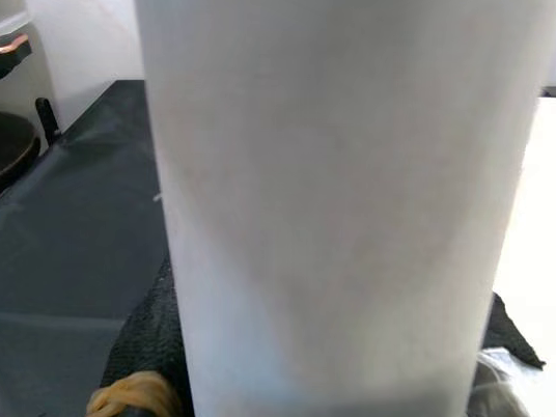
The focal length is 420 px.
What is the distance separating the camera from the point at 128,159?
415 millimetres

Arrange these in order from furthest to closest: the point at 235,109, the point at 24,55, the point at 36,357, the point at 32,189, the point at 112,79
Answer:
1. the point at 112,79
2. the point at 24,55
3. the point at 32,189
4. the point at 36,357
5. the point at 235,109

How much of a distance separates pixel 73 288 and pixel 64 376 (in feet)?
0.22

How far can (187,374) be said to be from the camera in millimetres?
66

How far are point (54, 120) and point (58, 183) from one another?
25.0 centimetres

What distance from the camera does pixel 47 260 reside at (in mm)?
299

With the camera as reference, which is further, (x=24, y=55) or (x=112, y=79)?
(x=112, y=79)

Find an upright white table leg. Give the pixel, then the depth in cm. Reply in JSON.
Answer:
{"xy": [342, 192], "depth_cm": 4.9}

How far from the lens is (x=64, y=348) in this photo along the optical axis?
241mm

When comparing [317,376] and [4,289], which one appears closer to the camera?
[317,376]

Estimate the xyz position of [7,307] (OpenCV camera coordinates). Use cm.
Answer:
(-17.8, 6.5, 26.5)

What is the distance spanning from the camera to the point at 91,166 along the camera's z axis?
405mm

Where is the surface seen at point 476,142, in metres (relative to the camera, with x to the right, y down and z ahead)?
(0.023, -0.008, 0.048)

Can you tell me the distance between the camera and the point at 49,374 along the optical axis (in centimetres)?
22.8

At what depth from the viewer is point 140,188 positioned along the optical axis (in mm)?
373

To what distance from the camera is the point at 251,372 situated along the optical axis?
2.41 inches

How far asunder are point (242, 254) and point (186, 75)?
2.3cm

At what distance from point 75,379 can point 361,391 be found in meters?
0.22
